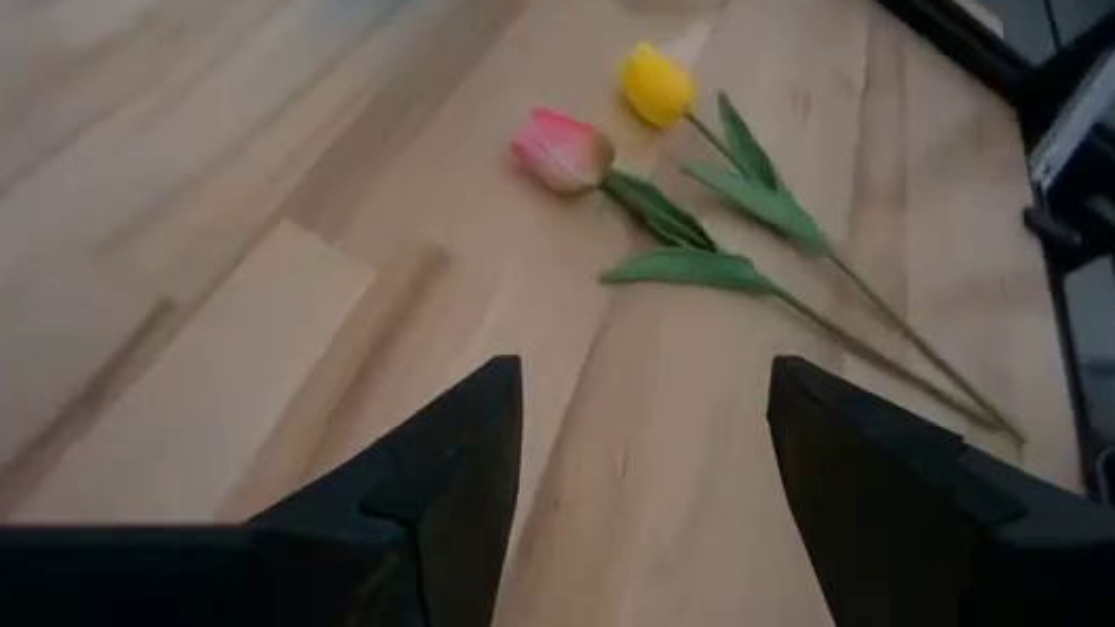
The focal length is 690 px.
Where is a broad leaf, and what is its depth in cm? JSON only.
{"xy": [672, 224], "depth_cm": 35.3}
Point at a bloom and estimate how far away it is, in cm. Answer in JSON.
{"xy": [564, 148], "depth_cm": 32.6}
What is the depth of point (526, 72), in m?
0.37
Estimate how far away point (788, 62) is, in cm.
51.3
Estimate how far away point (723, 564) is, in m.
0.28
